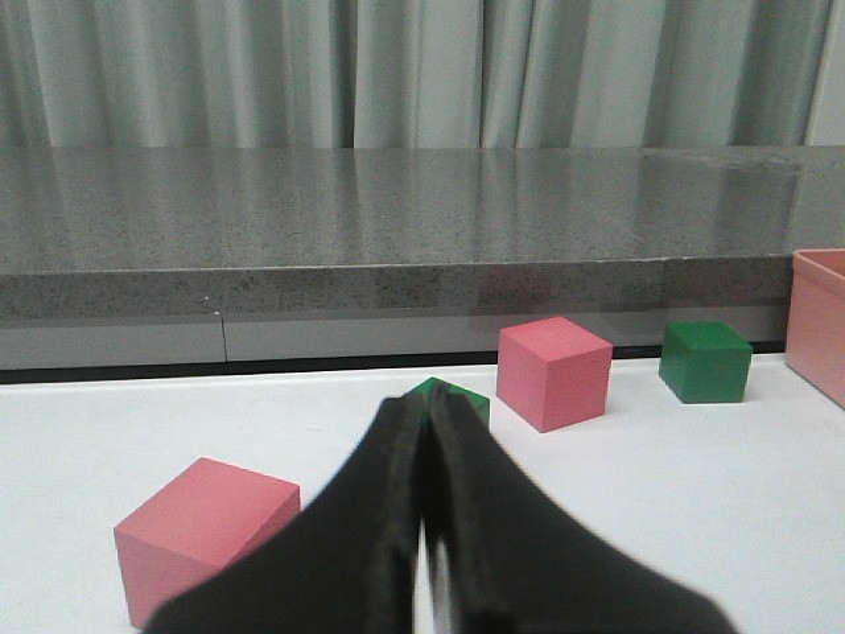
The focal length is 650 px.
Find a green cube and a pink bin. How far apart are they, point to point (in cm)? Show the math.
Green cube: pixel (705, 359), depth: about 49.0 cm
Pink bin: pixel (816, 311), depth: about 52.0 cm
Offset in the image plane: about 10.6 cm
Depth offset = 52.0 - 49.0 = 3.0 cm
Distance = sqrt(offset in the image plane^2 + depth offset^2) = sqrt(10.6^2 + 3.0^2) = 11.0 cm
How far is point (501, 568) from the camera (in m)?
0.06
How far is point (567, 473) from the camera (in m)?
0.43
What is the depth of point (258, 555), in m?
0.07
